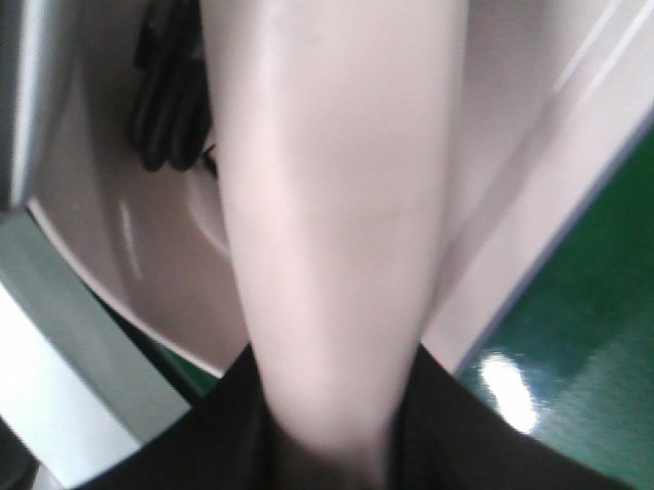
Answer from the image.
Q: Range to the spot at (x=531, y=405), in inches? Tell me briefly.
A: The distance from the camera to the spot at (x=531, y=405) is 7.8in.
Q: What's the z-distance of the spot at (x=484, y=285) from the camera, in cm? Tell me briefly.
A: From where the picture was taken, the spot at (x=484, y=285) is about 18.8cm away.
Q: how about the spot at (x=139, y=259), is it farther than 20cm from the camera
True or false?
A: false
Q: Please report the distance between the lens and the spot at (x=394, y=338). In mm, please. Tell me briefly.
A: The camera is separated from the spot at (x=394, y=338) by 89mm.
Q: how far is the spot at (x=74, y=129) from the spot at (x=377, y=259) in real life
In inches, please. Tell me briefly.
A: The segment joining the spot at (x=377, y=259) and the spot at (x=74, y=129) has a length of 4.1in.
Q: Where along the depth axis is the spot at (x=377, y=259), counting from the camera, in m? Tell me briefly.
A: The camera sees the spot at (x=377, y=259) at a depth of 0.083m.
